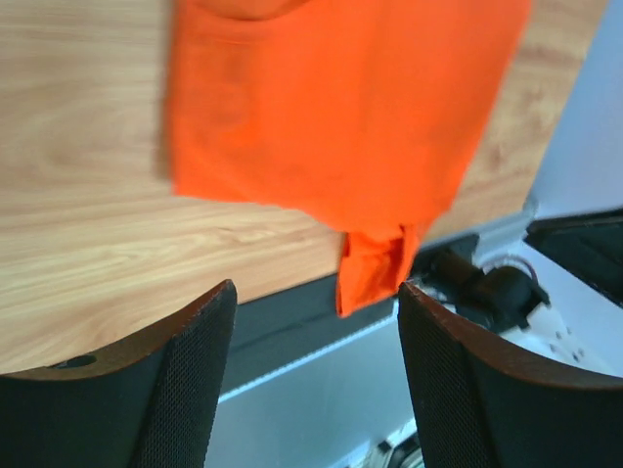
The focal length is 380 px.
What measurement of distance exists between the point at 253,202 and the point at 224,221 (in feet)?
0.101

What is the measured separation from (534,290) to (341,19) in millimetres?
393

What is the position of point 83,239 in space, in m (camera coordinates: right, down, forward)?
(-0.159, 0.004, 0.266)

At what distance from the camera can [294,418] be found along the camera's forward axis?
1.800ft

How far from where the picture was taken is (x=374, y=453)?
80.5 cm

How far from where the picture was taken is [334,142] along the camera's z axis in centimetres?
34.4

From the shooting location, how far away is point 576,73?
578 millimetres

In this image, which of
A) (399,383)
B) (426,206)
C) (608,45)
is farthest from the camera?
(399,383)

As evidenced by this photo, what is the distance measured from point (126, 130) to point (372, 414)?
66.3cm

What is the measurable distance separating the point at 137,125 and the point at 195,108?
3.9 centimetres

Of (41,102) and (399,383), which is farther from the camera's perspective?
(399,383)

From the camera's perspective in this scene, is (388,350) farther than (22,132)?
Yes

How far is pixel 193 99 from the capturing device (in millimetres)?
256

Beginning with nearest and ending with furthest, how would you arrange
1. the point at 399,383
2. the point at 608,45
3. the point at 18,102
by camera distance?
the point at 18,102 < the point at 608,45 < the point at 399,383

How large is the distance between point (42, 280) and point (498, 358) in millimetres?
290

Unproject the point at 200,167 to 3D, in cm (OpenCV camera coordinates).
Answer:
(-7.9, -4.7, 27.5)

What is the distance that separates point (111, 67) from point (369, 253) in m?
0.320

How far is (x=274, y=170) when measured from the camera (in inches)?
12.38

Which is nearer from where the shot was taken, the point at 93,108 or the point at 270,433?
the point at 93,108

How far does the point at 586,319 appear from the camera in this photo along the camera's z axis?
70.1 centimetres

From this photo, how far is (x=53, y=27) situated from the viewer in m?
0.206

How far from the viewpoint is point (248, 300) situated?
0.389 meters

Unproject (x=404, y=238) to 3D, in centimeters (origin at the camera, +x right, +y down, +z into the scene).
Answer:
(11.2, 0.5, 46.0)
